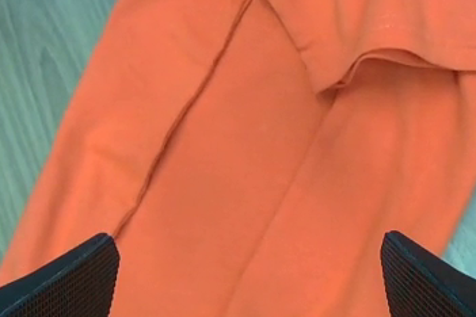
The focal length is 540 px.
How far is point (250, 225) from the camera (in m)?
0.325
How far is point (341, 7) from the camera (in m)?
0.303
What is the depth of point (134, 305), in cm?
33.9
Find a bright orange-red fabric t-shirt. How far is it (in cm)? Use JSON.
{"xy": [304, 79], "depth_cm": 32.0}
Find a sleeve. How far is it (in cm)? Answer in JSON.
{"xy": [171, 23], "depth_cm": 34.2}
